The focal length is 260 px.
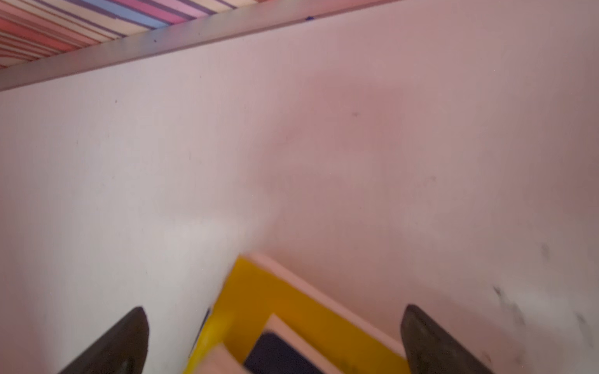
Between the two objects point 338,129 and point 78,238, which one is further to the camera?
point 78,238

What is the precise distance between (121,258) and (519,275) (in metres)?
0.221

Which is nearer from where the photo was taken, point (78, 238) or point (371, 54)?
point (371, 54)

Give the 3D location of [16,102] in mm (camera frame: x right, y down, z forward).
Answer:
(-240, -67, 197)

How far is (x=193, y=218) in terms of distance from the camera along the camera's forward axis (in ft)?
0.525

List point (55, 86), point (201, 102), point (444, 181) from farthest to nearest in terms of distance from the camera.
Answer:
point (55, 86) → point (201, 102) → point (444, 181)

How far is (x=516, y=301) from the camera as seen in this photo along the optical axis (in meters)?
0.131

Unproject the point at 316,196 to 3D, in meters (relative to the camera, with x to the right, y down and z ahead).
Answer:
(0.009, 0.005, 0.149)

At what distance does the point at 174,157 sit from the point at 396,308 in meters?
0.153

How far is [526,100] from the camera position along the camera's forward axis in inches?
5.40

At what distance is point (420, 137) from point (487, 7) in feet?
0.246

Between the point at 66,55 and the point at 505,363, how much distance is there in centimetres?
35.4

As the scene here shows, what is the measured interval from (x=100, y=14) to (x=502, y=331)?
1.072 feet

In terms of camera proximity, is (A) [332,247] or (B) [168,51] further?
(B) [168,51]

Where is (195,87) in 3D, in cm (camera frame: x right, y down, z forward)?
(-7.1, -6.3, 16.9)

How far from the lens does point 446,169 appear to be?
0.460ft

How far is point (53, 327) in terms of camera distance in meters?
0.169

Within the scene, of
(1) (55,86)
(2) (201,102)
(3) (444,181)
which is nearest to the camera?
(3) (444,181)

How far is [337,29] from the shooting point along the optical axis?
0.157m

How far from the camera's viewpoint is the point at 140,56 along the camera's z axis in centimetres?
18.3

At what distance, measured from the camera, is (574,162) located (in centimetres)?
13.2

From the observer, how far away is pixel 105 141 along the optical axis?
0.581 ft

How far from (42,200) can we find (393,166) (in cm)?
24.9
